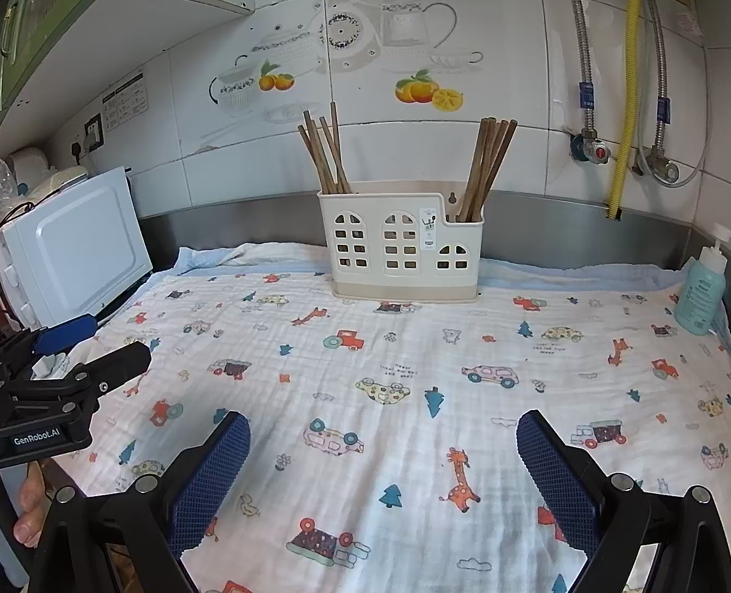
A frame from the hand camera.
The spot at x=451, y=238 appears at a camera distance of 37 centimetres.
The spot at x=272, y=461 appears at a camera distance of 24 centimetres.
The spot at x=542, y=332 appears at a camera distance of 34 centimetres.
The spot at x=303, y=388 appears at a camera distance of 31 centimetres.
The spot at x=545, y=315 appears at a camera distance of 37 centimetres.
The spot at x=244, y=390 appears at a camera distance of 31 centimetres.
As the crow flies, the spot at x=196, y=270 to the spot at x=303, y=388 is 42 centimetres.
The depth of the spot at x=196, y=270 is 59 centimetres.
